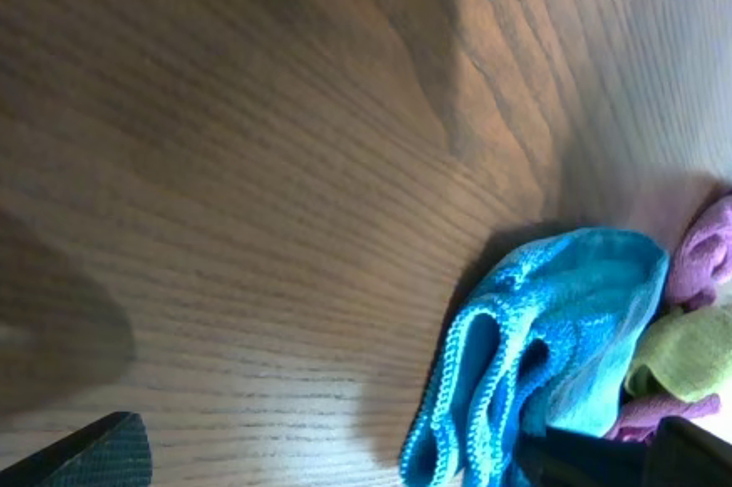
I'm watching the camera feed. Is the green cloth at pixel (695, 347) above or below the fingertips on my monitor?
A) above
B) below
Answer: A
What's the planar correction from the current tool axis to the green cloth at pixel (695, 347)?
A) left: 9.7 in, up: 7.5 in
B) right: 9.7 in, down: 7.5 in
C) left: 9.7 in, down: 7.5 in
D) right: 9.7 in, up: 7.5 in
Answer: B
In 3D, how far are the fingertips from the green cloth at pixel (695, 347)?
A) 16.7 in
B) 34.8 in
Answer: A
